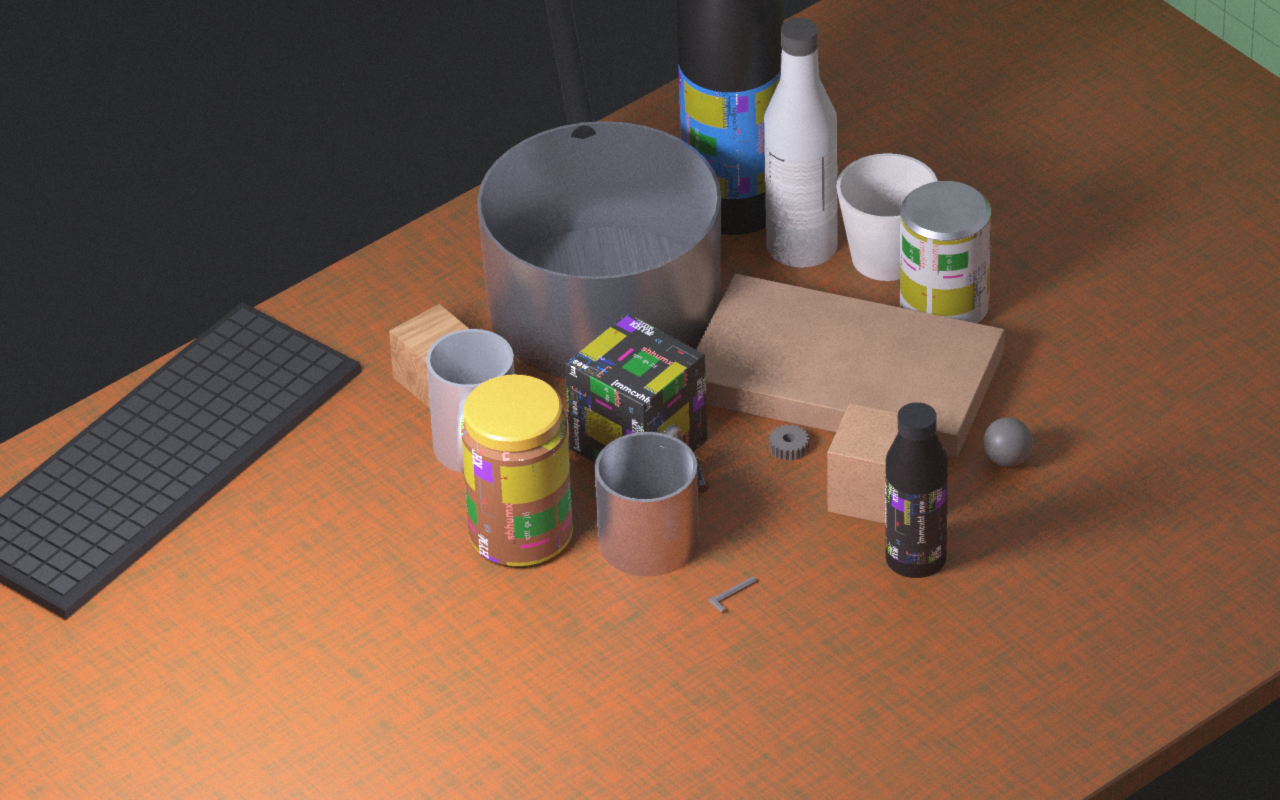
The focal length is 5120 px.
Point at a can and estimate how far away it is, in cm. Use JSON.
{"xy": [945, 251], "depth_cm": 416.7}
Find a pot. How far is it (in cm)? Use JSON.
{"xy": [596, 228], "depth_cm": 433.9}
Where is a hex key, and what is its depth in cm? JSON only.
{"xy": [729, 593], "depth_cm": 401.0}
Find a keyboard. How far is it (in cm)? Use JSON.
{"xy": [161, 455], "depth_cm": 412.8}
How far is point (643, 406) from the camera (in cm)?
404.1
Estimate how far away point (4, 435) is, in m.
5.114
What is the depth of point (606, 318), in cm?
415.3
